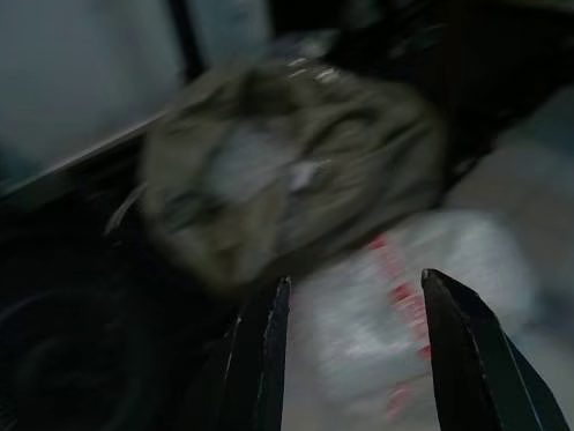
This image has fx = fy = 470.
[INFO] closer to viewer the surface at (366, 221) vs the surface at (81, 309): the surface at (81, 309)
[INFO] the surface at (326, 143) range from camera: 83.6 cm
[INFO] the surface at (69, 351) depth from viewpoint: 50.4 cm
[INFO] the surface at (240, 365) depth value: 7.8 cm
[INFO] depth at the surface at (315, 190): 73.3 cm
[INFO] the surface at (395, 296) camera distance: 73.4 cm
